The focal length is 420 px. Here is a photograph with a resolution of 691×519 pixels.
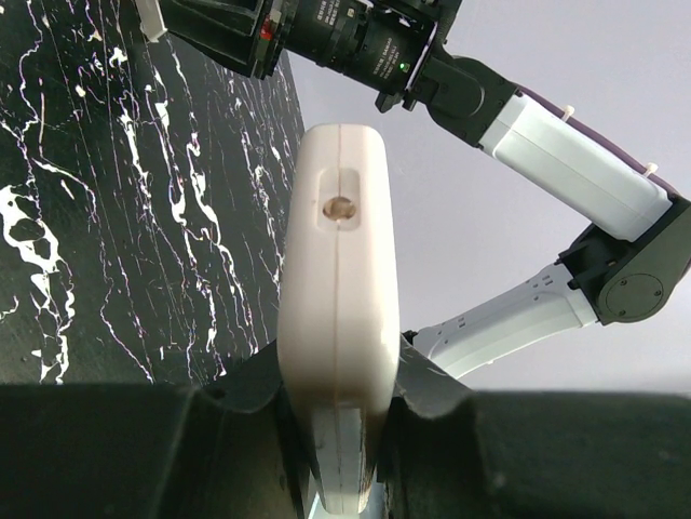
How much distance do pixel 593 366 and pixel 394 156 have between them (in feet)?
1.811

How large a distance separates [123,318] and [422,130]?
2.078 ft

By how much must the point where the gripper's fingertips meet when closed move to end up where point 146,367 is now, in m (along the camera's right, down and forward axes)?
(-0.122, 0.045, 0.110)

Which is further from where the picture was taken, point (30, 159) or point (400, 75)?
point (400, 75)

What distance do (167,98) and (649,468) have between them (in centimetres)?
37.3

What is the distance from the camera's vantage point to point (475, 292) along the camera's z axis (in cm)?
80.5

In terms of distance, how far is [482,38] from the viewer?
0.708 metres

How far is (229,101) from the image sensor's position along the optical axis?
0.445 meters

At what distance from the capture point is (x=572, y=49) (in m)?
0.687

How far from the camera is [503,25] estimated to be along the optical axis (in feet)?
2.290

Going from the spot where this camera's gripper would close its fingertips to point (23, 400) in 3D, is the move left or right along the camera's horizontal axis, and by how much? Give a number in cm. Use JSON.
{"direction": "left", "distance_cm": 2.4}

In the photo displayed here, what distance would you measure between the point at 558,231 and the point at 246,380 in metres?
0.784

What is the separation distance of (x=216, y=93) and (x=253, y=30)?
135mm

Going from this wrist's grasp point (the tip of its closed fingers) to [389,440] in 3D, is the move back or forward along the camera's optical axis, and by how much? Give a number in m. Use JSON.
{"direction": "back", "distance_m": 0.079}

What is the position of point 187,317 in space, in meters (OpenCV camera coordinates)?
(-0.118, 0.040, 0.310)

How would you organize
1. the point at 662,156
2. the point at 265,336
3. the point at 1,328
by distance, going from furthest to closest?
1. the point at 662,156
2. the point at 265,336
3. the point at 1,328

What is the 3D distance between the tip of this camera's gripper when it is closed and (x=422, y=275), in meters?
0.683

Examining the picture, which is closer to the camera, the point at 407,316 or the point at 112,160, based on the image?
the point at 112,160

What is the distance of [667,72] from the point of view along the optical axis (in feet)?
2.198

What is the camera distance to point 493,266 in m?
0.787

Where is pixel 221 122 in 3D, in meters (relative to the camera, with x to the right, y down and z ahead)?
(-0.125, -0.140, 0.419)

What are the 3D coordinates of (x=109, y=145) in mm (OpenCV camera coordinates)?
(-148, -74, 260)

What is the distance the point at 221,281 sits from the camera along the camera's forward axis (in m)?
0.366

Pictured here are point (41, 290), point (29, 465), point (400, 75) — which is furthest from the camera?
point (400, 75)

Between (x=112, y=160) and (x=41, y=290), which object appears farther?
(x=112, y=160)

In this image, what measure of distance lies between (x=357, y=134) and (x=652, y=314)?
441 millimetres

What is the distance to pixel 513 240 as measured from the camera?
770 mm
